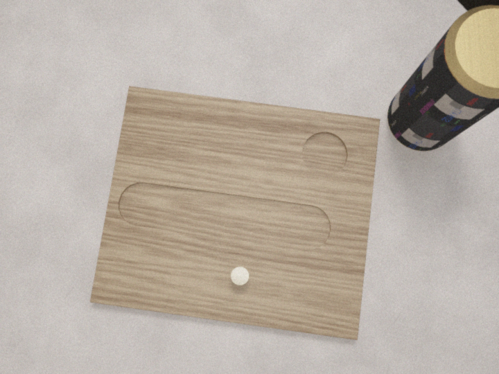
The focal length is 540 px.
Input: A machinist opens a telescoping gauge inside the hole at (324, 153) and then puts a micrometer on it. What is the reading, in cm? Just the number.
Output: 3.4
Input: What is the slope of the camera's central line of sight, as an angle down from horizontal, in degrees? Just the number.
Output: 81
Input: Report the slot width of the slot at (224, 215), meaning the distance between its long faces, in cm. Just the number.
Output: 3.3
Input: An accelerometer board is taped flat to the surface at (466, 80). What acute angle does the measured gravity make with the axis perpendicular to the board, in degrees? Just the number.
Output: 45
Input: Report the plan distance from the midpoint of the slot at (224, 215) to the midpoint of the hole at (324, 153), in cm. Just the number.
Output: 8.9
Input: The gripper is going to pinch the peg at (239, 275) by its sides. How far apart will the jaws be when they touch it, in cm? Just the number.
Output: 1.3
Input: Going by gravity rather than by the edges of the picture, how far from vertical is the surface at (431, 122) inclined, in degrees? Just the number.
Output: 0
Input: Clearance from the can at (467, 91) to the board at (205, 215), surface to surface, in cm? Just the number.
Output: 0.7
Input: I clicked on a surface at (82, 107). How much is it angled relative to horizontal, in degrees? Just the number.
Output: 0
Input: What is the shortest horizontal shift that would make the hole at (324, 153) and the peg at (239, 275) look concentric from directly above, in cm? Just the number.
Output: 11.1
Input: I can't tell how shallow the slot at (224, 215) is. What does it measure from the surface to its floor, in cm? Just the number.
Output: 0.3
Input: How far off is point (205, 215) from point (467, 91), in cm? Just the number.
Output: 20.1
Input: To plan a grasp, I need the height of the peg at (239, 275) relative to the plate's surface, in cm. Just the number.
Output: 1.4
